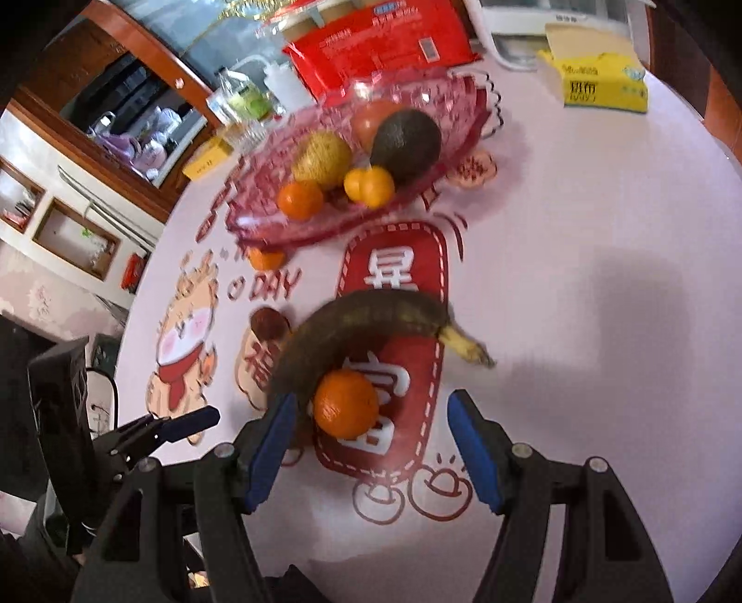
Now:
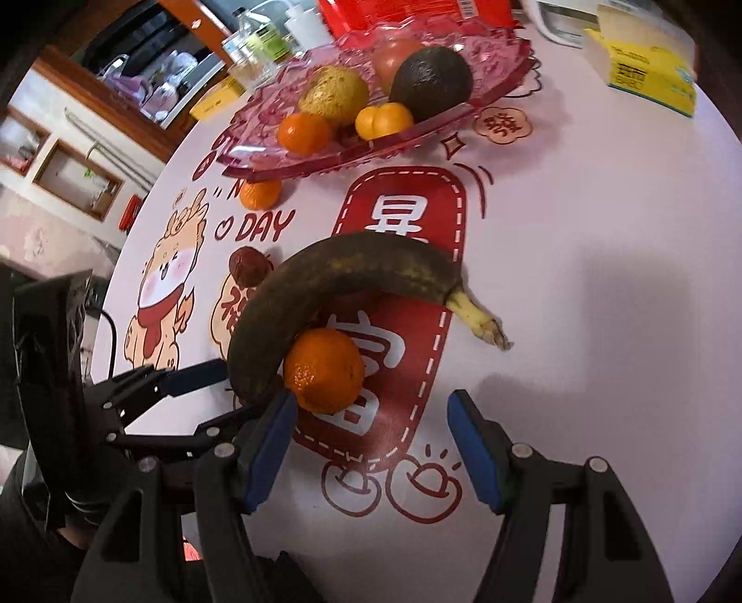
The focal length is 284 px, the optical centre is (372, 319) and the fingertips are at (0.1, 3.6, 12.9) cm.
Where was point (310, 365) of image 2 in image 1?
[332, 401]
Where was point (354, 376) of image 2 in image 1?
[371, 406]
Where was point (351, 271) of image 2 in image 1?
[360, 323]
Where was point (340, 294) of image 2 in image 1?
[352, 342]
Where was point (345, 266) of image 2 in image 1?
[355, 319]
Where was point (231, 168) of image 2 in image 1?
[243, 239]
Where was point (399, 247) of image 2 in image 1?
[396, 298]
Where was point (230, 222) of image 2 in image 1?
[241, 282]
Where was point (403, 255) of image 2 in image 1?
[399, 304]
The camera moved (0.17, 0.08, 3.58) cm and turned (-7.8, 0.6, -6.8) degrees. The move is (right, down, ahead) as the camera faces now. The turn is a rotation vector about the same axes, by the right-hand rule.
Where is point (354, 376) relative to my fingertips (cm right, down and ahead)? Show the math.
Same point in image 1: (371, 406)
Lens distortion: too large to triangulate
Depth by eye ≈ 13.9 cm
Right of the camera = (x − centre x) × depth ÷ focal length = (354 − 372) × 13.9 ÷ 284 = -0.9 cm
Down from the camera = (y − centre y) × depth ÷ focal length = (376 − 319) × 13.9 ÷ 284 = 2.8 cm
Offset = (right, down, depth) − fingertips = (-0.9, 2.8, 13.9) − (0.1, 3.6, 12.9) = (-1.0, -0.8, 1.0) cm
Between the fingers? maybe
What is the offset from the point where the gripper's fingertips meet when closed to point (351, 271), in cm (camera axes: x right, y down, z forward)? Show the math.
Same point in image 1: (360, 323)
Lens distortion: too large to triangulate
Depth by eye ≈ 13.5 cm
Right of the camera = (x − centre x) × depth ÷ focal length = (351 − 372) × 13.5 ÷ 284 = -1.0 cm
Down from the camera = (y − centre y) × depth ÷ focal length = (271 − 319) × 13.5 ÷ 284 = -2.3 cm
Offset = (right, down, depth) − fingertips = (-1.0, -2.3, 13.5) − (0.1, 3.6, 12.9) = (-1.1, -5.9, 0.6) cm
Between the fingers? no
